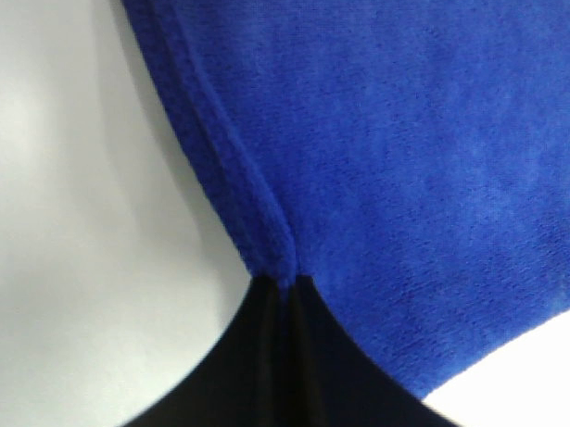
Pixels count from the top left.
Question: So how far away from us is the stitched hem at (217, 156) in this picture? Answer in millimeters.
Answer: around 128 millimeters

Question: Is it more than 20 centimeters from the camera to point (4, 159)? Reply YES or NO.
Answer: NO

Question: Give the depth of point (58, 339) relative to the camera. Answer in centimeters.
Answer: around 12.8 centimeters

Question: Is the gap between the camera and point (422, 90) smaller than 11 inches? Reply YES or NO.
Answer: YES

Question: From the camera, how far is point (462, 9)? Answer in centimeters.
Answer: around 15.7 centimeters

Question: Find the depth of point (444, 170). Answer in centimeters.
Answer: around 16.7 centimeters

